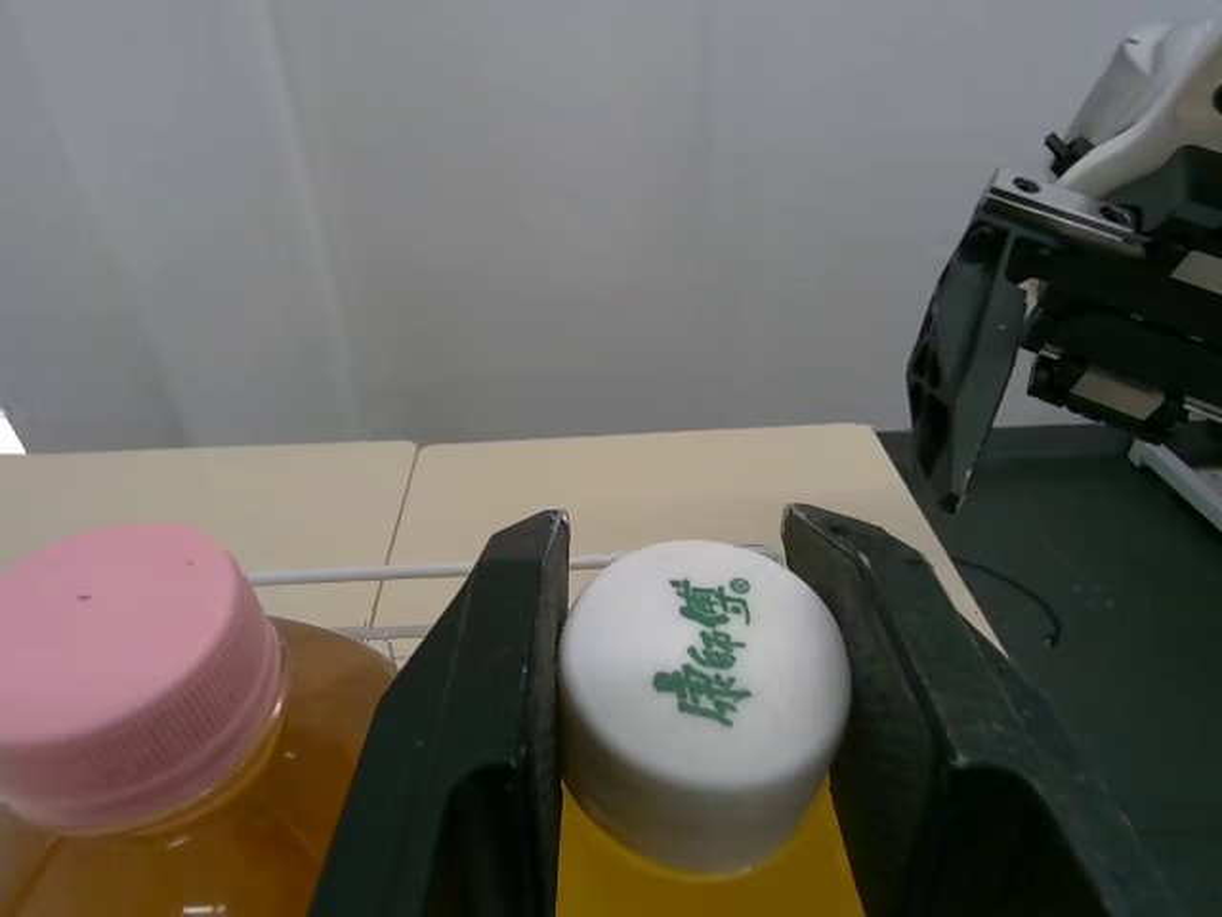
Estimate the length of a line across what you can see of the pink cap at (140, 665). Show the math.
True size: about 3.3 cm
Edge pixels: (140, 526), (140, 820)
Apparent size = 820 - 526 = 294 px
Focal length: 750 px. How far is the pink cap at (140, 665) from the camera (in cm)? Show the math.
Depth = focal length * true size / apparent size = 750 * 3.3 / 294 = 8.4 cm
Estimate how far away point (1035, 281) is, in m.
0.177
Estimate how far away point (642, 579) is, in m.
0.081
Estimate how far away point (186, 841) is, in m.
0.087
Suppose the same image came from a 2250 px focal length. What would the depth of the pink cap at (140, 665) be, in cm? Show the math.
Depth = focal length * true size / apparent size = 2250 * 3.3 / 294 = 25.3 cm
